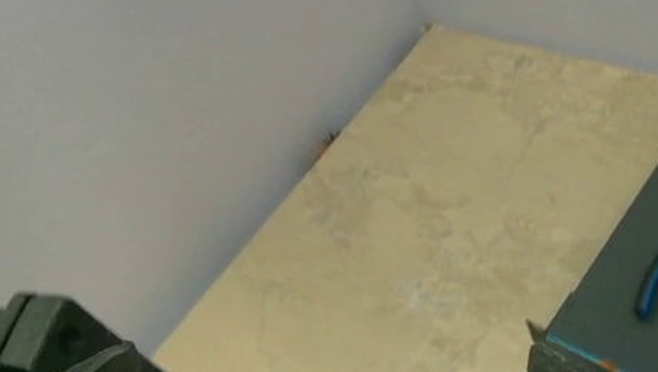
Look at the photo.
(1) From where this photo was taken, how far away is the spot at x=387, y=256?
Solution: 69.6 centimeters
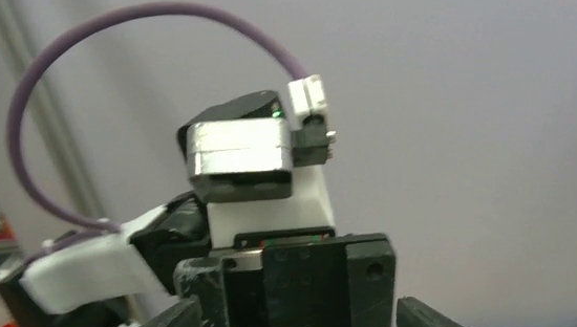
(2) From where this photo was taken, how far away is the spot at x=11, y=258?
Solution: 126.0 centimeters
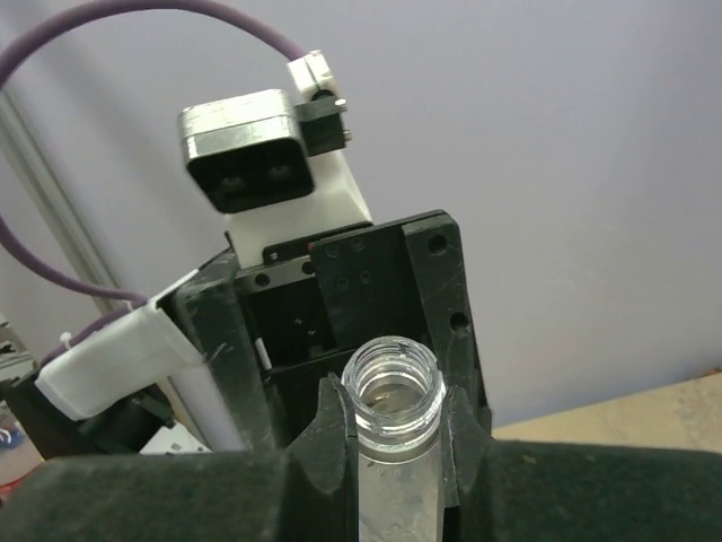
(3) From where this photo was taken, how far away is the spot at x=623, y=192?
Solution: 60.9 centimeters
